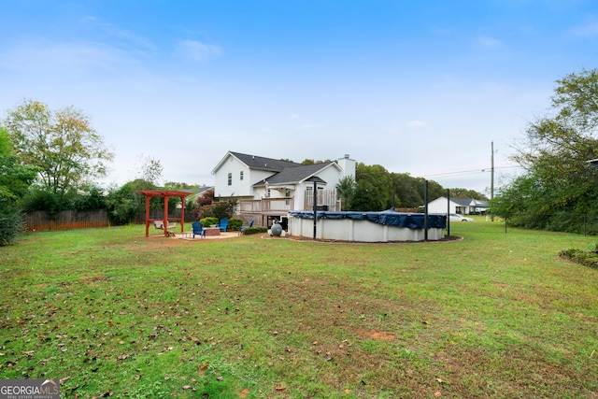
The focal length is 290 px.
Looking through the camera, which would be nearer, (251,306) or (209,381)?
(209,381)

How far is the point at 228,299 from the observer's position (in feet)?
16.4

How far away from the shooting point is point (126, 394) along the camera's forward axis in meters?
2.48

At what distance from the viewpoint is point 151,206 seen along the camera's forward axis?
25.5 m

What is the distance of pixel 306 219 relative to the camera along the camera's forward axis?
14859 millimetres

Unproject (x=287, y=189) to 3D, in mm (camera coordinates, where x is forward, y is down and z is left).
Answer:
(26500, -928, 1054)

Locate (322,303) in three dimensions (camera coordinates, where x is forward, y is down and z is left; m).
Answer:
(4.77, 1.68, -0.39)

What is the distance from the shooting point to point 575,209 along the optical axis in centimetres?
1775

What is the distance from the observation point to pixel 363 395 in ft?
8.01

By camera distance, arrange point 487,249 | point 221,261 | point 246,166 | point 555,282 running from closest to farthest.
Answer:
point 555,282
point 221,261
point 487,249
point 246,166

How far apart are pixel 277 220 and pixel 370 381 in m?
17.0

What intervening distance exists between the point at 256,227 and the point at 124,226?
39.0ft

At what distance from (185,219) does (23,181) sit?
14.6 metres

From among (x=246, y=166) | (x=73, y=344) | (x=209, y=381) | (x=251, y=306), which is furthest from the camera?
(x=246, y=166)

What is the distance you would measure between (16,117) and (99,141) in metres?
5.54

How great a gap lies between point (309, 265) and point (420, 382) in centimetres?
522

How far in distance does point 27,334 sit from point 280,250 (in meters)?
7.23

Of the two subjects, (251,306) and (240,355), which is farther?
(251,306)

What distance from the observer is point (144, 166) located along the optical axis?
1020 inches

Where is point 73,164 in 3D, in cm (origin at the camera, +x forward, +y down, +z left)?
(2469, -291, 1898)

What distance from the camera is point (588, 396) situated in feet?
7.94

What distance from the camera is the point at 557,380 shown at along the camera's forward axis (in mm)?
2631

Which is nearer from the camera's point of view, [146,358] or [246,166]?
[146,358]
